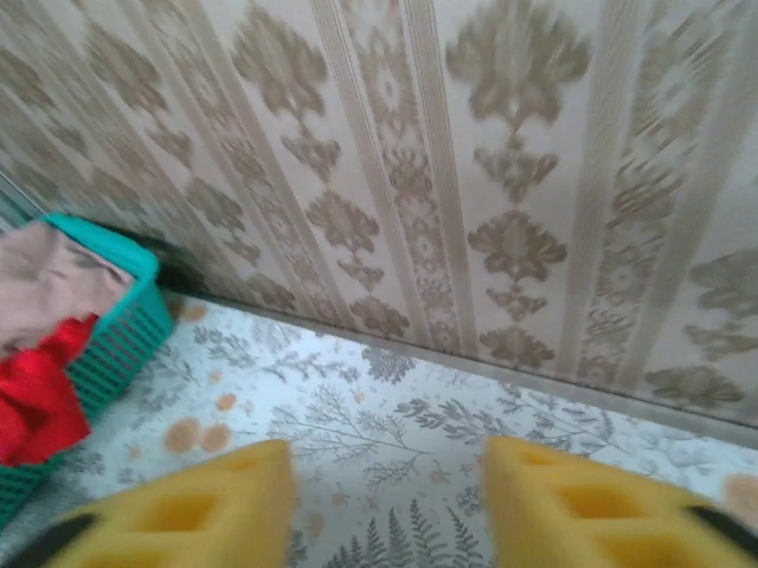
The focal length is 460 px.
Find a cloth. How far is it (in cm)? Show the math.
Position in the image: (43, 420)
Opposite edges: (48, 337), (48, 458)
Apparent size = 458 - 337 = 121 px
Real size ≈ 10.7 cm
Distance from the camera = focal length · real size / apparent size = 460 · 10.7 / 121 = 40.7 cm
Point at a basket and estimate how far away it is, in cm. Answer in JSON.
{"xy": [133, 330], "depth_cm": 50.2}
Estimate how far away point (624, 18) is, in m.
0.191
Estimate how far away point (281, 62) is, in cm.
27.7
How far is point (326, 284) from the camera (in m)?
0.474
